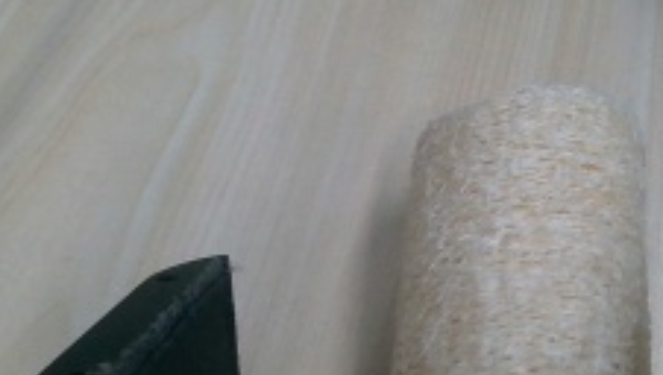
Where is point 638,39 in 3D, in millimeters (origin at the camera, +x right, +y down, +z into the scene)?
(90, -44, 181)

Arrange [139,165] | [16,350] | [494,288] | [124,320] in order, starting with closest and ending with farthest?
1. [124,320]
2. [494,288]
3. [16,350]
4. [139,165]

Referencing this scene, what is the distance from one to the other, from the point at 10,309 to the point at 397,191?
9.6 centimetres

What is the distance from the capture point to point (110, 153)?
6.99 inches

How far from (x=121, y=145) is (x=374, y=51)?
0.07 meters

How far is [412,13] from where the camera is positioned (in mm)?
193

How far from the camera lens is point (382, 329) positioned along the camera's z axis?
5.76 inches

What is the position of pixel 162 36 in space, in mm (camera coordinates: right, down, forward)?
(-47, -43, 196)

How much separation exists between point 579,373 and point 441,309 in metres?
0.03

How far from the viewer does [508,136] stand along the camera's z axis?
0.11m

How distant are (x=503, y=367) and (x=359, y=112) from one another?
0.10 meters

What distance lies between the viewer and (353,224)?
0.16m

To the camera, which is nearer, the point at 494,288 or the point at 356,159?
the point at 494,288

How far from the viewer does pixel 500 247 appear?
0.341 feet

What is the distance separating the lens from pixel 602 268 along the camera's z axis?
100 mm

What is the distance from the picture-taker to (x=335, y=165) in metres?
0.17

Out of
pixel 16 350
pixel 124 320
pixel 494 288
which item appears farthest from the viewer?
pixel 16 350

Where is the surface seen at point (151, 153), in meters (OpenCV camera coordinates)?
(-0.046, -0.008, 0.176)

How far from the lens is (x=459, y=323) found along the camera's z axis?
10.2 centimetres

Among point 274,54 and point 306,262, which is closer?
point 306,262

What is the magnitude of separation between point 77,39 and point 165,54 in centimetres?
2.6

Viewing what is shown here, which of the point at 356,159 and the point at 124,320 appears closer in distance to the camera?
the point at 124,320

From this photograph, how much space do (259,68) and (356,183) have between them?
46mm
